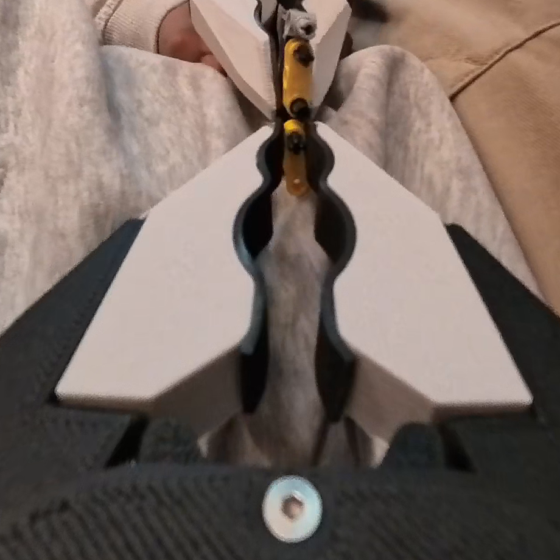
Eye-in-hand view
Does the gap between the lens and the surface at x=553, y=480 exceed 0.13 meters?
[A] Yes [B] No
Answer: [B] No
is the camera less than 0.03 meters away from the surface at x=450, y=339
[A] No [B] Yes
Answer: [A] No
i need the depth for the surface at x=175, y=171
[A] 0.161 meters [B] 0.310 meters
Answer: [A] 0.161 meters
